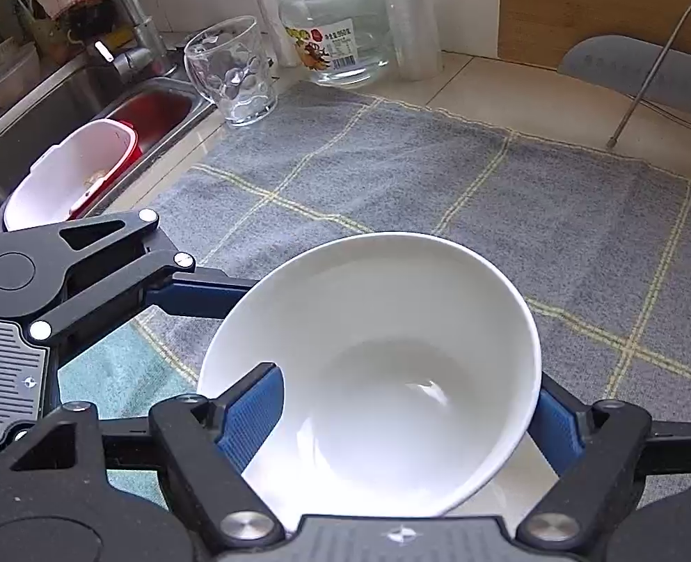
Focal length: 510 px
Depth ordering question: the spot at pixel x=632, y=238 in front of the spot at pixel x=42, y=36 relative to the camera? (Y/N) Y
What's the range from the camera to the white bowl seen at x=378, y=356, in millimeters? 174
